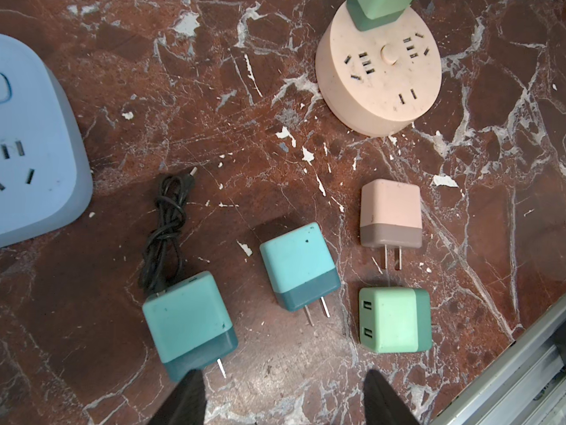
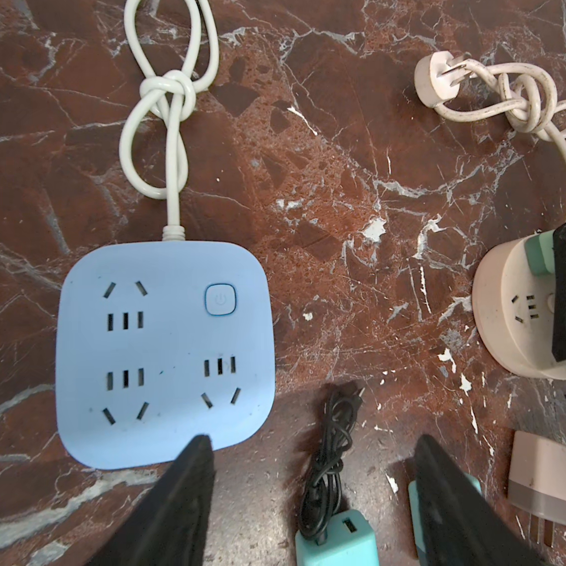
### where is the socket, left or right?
left

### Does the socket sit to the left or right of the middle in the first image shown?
right

